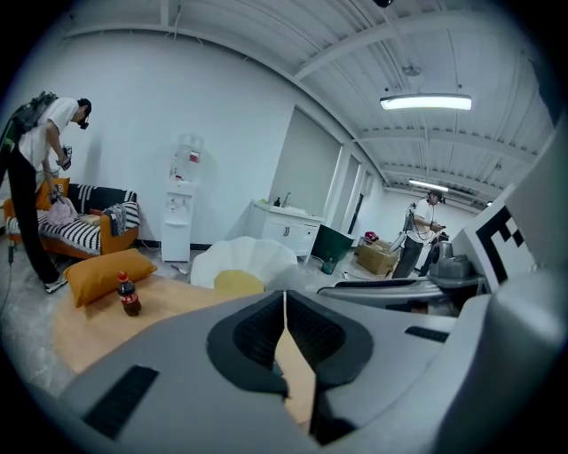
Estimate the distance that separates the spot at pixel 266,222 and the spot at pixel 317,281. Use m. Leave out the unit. 1.004
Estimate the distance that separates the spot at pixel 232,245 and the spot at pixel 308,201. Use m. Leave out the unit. 1.734
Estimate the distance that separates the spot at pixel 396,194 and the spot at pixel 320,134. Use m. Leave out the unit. 3.619
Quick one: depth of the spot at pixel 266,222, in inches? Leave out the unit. 57.8
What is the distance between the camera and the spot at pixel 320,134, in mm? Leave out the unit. 2173
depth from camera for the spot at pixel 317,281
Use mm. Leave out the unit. 1650
